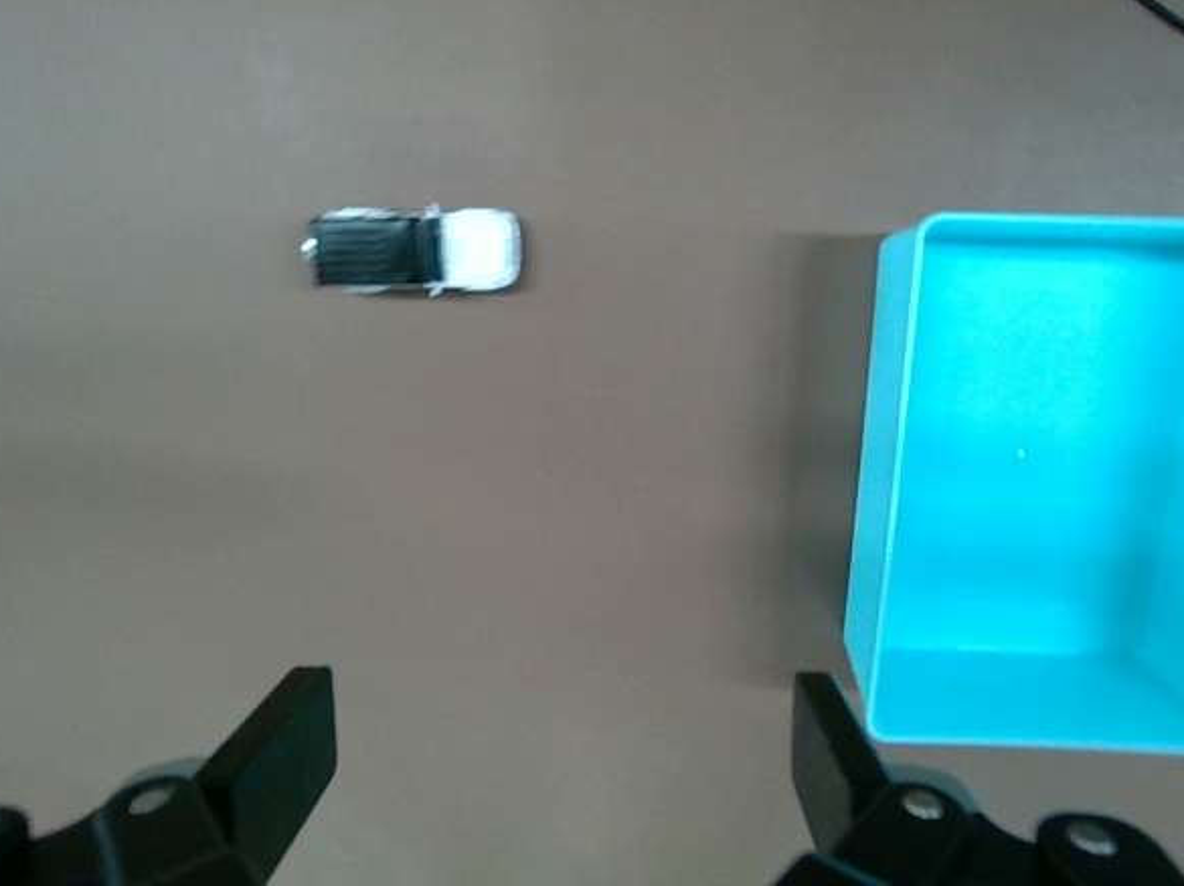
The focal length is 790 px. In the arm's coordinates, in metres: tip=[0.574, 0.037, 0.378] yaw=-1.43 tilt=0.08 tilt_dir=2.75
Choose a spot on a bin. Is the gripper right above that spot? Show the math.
Bin: pixel (879, 462)
Going straight down, the gripper lands at: (622, 392)
Gap right in the picture ≈ 0.159 m
Gap up in the picture ≈ -0.036 m
Picture right, in the arm's axes = (cos(yaw), sin(yaw)) = (cos(-1.43), sin(-1.43)) = (0.140, -0.990)
Picture up, in the arm's axes = (-sin(yaw), cos(yaw)) = (0.990, 0.140)
Move = gap right × picture right + gap up × picture up = 0.159 × (0.140, -0.990) + (-0.036) × (0.990, 0.140) = (-0.013, -0.162) m
Goal = tip + move = (0.574, 0.037) + (-0.013, -0.162) = (0.561, -0.125) m
Distance to move = √((-0.013)² + (-0.162)²) = 0.163 m
Lined up (within 0.02 m)? 0.163 ≥ 0.02, so no
